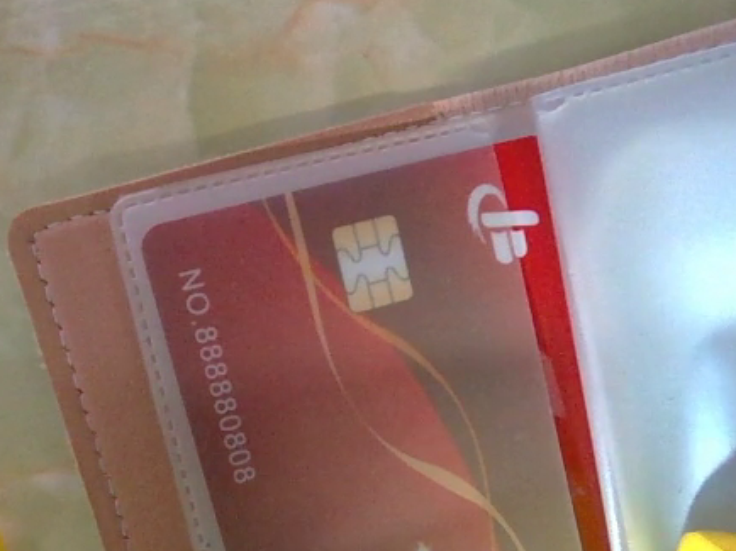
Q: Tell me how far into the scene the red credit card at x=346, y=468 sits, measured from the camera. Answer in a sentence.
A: The z-distance from the camera to the red credit card at x=346, y=468 is 8.6 centimetres.
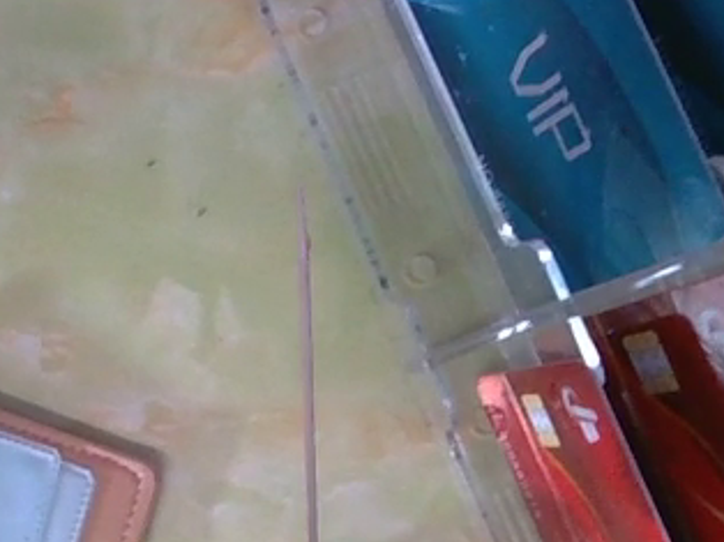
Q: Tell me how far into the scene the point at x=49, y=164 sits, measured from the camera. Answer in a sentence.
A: The z-distance from the camera to the point at x=49, y=164 is 21.2 centimetres.
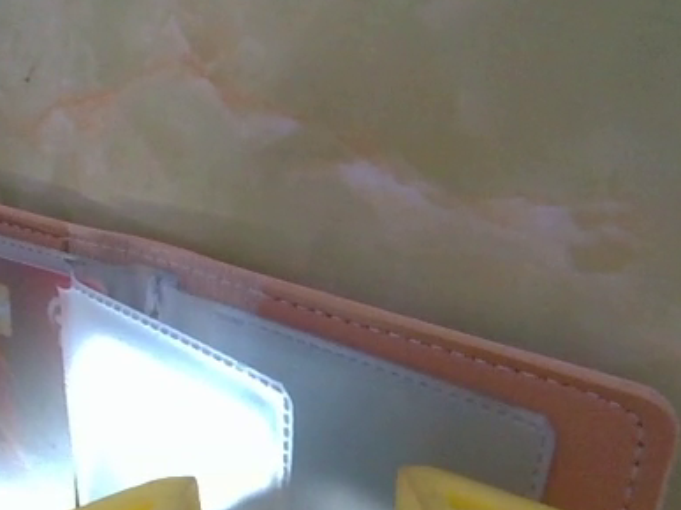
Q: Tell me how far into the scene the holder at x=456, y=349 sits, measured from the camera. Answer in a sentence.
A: The z-distance from the camera to the holder at x=456, y=349 is 9.5 centimetres.
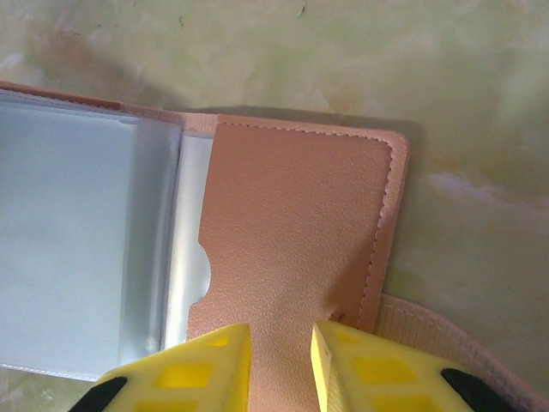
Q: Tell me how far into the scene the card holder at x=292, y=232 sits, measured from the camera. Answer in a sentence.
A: The z-distance from the camera to the card holder at x=292, y=232 is 9.5 centimetres.
